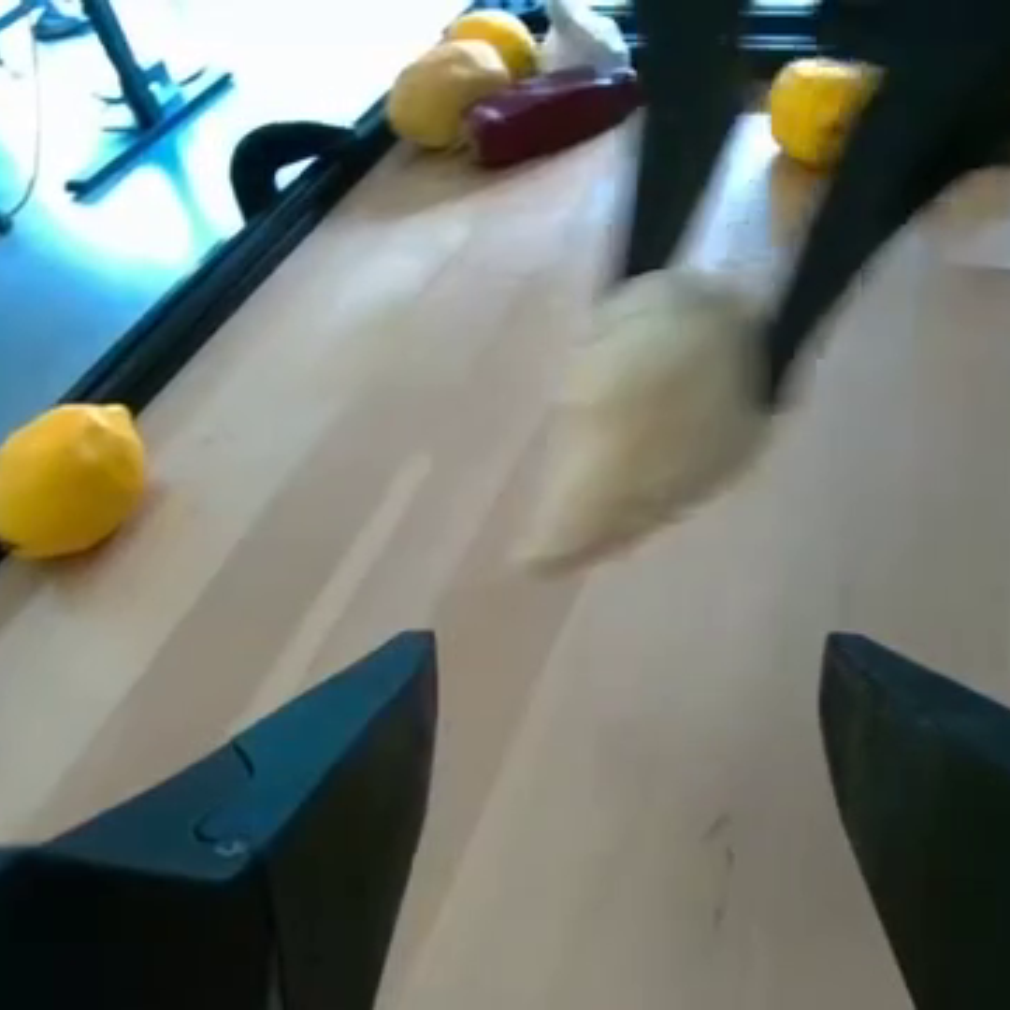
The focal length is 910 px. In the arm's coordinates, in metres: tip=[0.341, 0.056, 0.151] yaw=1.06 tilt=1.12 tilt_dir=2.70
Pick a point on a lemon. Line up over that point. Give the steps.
Lemon: pixel (71, 464)
Going straight down, the gripper lands: below the image
Gap right in the image ≈ -0.216 m
Gap up in the image ≈ 0.195 m
Image right, in the arm's axes = (cos(yaw), sin(yaw)) = (cos(1.06), sin(1.06)) = (0.489, 0.872)
Image up, in the arm's axes = (-sin(yaw), cos(yaw)) = (-0.872, 0.489)
Move = gap right × image right + gap up × image up = -0.216 × (0.489, 0.872) + 0.195 × (-0.872, 0.489) = (-0.276, -0.093) m
Goal = tip + move = (0.341, 0.056) + (-0.276, -0.093) = (0.065, -0.037) m
Length of the move = √((-0.276)² + (-0.093)²) = 0.291 m
Already lined up (within 0.02 m)? 0.291 ≥ 0.02, so no
